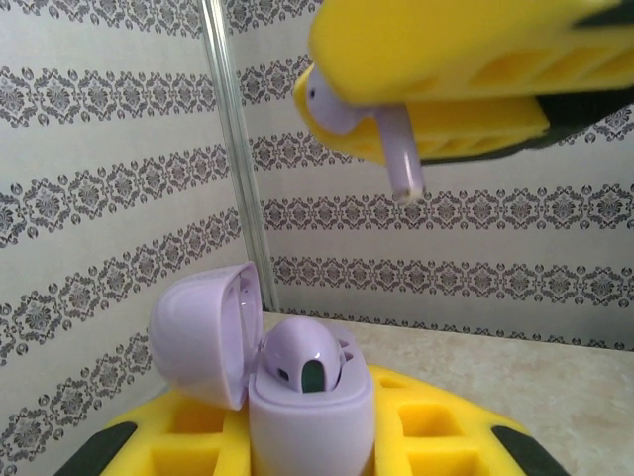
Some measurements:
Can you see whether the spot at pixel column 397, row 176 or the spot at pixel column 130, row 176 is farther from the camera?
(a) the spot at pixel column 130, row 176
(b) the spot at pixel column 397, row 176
a
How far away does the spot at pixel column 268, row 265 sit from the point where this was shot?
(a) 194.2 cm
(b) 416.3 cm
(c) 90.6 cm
c
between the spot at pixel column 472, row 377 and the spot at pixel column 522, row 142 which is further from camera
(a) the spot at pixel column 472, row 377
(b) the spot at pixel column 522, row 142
a
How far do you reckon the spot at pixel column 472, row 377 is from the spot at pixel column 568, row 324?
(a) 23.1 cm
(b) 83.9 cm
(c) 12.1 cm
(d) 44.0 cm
a
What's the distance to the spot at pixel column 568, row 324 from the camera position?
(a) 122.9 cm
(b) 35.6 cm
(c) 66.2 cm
c
